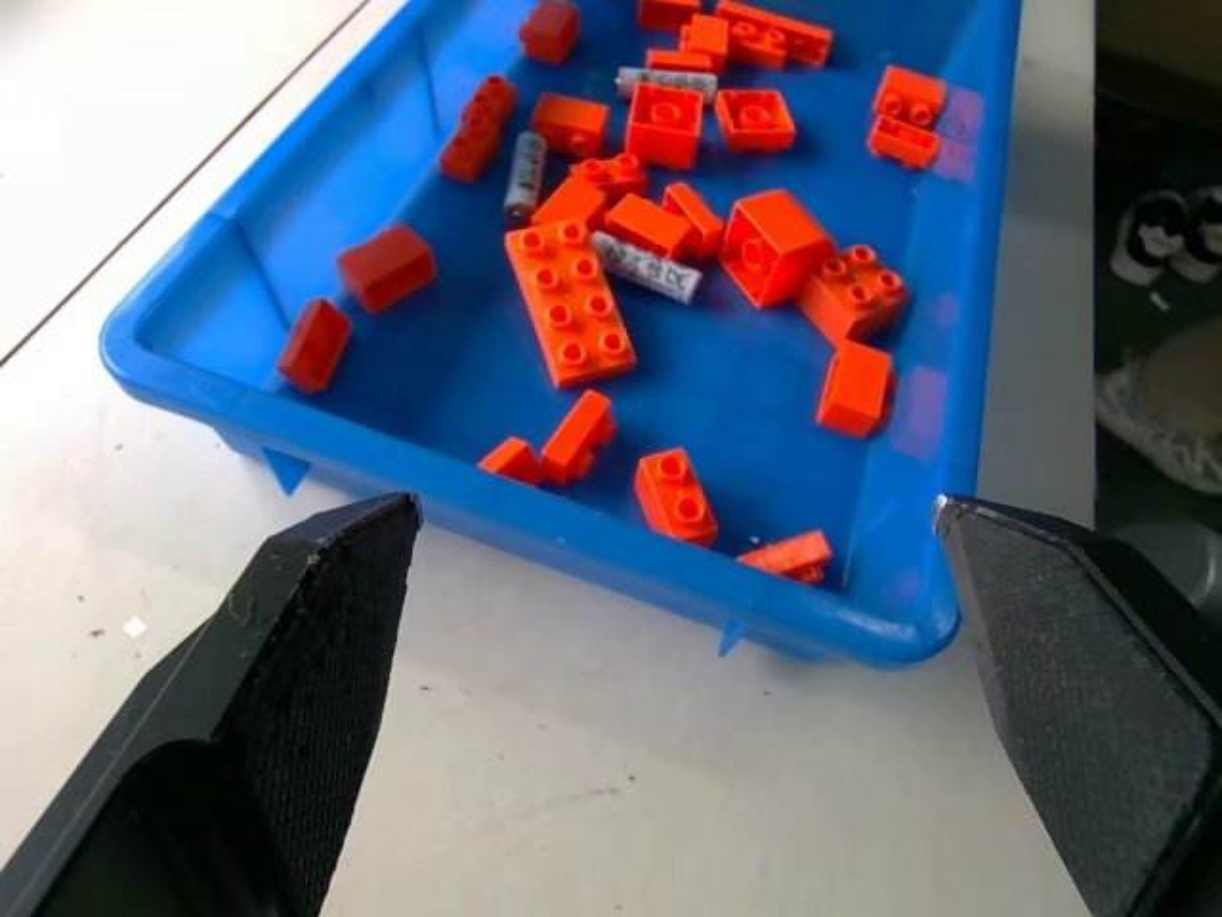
**Would a 10 millimetres slot accommodate the orange brick located at (569, 304) widthwise? True or false?**
false

